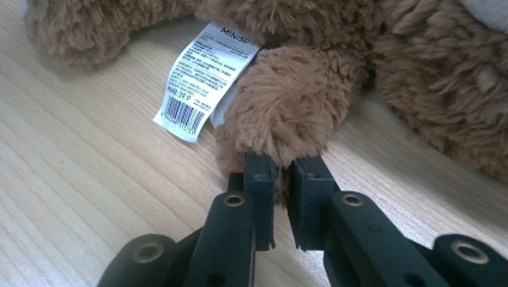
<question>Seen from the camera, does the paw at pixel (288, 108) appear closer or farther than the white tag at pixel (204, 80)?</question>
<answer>closer</answer>
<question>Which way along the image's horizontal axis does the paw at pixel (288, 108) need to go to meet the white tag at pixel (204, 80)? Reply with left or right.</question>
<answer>left</answer>
